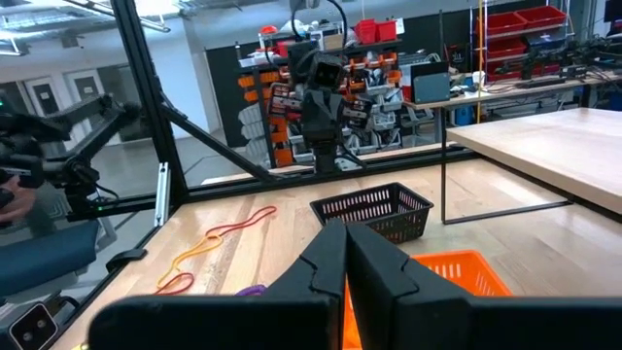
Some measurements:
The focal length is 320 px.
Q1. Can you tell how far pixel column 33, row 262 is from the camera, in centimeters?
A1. Around 129.5 centimeters.

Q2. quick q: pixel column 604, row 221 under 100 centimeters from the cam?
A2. Yes.

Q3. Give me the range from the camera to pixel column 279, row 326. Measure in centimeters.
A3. Around 3.5 centimeters.

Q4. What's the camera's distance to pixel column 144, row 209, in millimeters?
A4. Around 754 millimeters.

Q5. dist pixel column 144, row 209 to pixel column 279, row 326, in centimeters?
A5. Around 82.6 centimeters.

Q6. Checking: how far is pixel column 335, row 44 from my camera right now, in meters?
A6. Around 2.042 meters.

